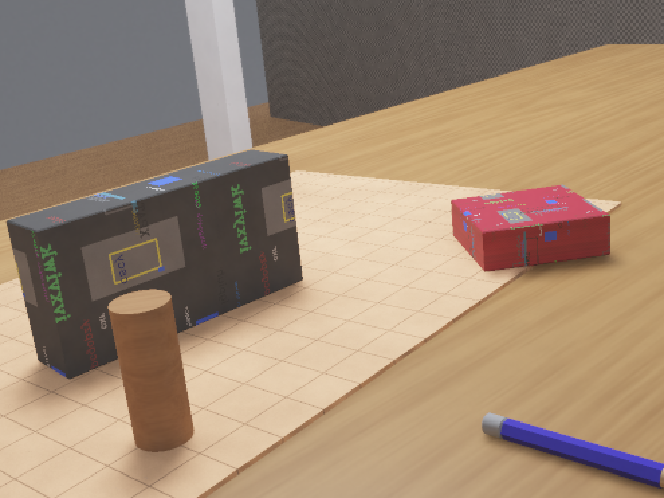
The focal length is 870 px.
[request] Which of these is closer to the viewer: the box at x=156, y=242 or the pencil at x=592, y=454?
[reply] The pencil
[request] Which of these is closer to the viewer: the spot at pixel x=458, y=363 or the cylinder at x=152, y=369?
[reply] The cylinder at x=152, y=369
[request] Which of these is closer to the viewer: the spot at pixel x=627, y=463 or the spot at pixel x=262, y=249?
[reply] The spot at pixel x=627, y=463
